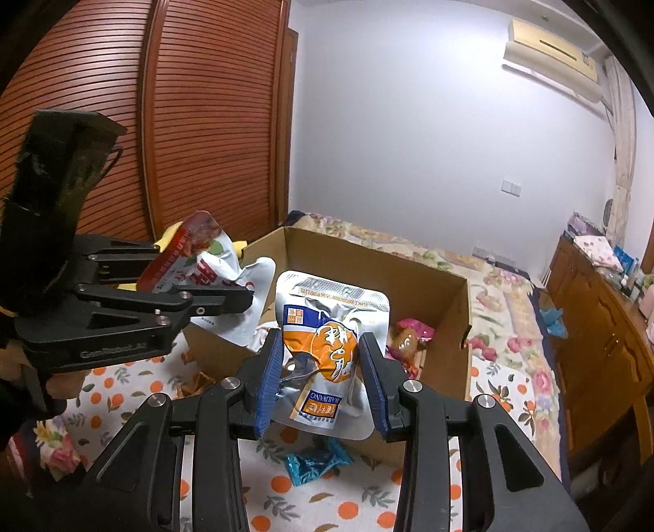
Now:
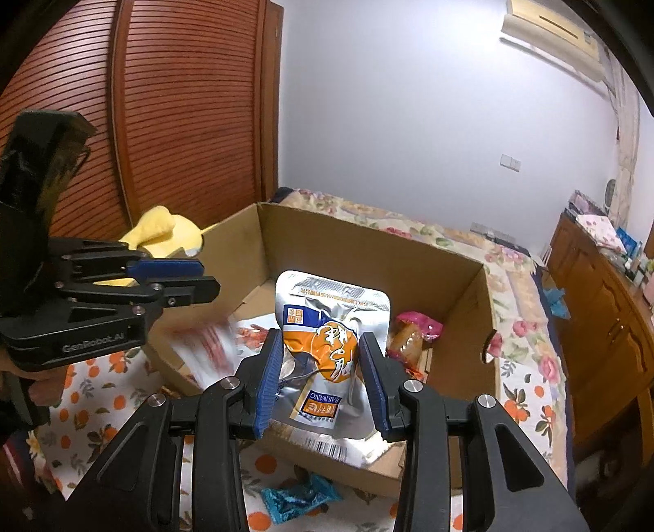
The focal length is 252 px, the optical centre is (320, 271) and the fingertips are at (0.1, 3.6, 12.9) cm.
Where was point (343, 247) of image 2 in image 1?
[354, 265]
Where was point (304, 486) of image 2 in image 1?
[321, 451]
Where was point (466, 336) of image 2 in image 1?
[451, 334]
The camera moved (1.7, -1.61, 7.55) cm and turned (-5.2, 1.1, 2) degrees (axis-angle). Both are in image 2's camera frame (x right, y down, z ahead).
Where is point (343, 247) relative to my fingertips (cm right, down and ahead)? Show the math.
In image 1: (354, 265)
Lens distortion: small
With the camera's turn undone = (354, 265) rotated by (5.2, -1.1, -2) degrees = (349, 241)
Parallax in x = 349 - 343 = 6 px, too small to triangulate
Depth ~ 31.3 cm
Right of the camera = (x - centre x) * depth / focal length = (343 - 320) * 31.3 / 252 = 2.9 cm
Down from the camera = (y - centre y) * depth / focal length = (247 - 271) * 31.3 / 252 = -3.0 cm
From the fingertips = (right, down, depth) - fingertips = (2.9, -3.0, 31.3) - (0.1, 3.6, 12.9) = (2.8, -6.6, 18.4) cm
Would the fingertips close on that exact spot? no
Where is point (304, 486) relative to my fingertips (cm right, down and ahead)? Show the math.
In image 1: (321, 451)
Lens distortion: too large to triangulate
Depth ~ 15.7 cm
Right of the camera ~ -1.4 cm
Down from the camera ~ 18.5 cm
From the fingertips = (right, down, depth) - fingertips = (-1.4, 18.5, 15.7) - (0.1, 3.6, 12.9) = (-1.5, 14.9, 2.8) cm
Would the fingertips close on that exact spot? no
